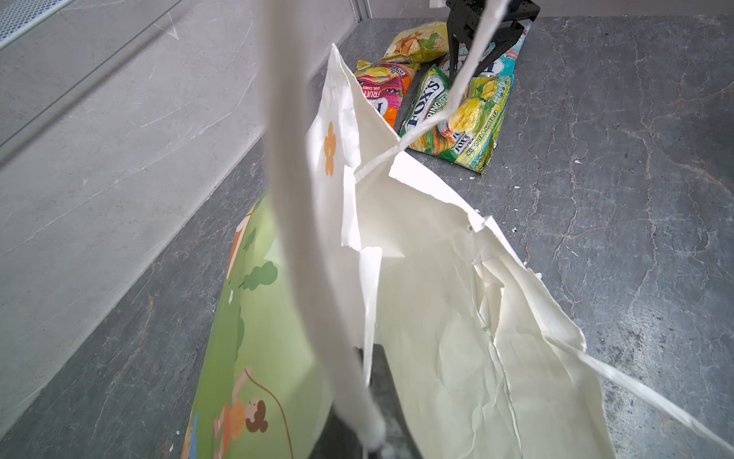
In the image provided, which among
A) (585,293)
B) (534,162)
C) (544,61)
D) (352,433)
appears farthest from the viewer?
(544,61)

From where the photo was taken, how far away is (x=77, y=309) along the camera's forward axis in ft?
1.406

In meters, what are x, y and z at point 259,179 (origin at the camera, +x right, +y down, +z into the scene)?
(-0.208, -0.068, 0.493)

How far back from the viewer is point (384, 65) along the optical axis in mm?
494

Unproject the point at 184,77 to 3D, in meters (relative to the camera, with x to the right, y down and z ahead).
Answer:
(-0.320, -0.229, 0.448)

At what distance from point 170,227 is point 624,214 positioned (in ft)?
2.302

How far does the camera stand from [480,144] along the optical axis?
358 millimetres

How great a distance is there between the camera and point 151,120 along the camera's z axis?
1.418ft

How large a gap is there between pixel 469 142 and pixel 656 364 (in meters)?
0.281

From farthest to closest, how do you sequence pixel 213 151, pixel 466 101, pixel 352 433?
1. pixel 213 151
2. pixel 466 101
3. pixel 352 433

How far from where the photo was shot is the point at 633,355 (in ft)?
0.748

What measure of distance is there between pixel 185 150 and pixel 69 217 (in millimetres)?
188

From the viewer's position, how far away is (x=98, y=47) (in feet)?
1.182

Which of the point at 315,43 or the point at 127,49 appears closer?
the point at 127,49

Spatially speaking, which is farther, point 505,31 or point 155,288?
point 155,288

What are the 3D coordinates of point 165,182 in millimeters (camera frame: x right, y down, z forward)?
(-374, -60, 474)

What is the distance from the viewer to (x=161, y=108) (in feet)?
1.431

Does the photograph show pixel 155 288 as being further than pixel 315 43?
No

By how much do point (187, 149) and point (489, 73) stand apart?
0.553 metres

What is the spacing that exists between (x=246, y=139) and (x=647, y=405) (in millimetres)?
678

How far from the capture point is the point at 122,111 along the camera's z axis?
39.9 centimetres

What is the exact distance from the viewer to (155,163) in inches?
17.86

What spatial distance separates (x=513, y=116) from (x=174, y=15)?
560mm
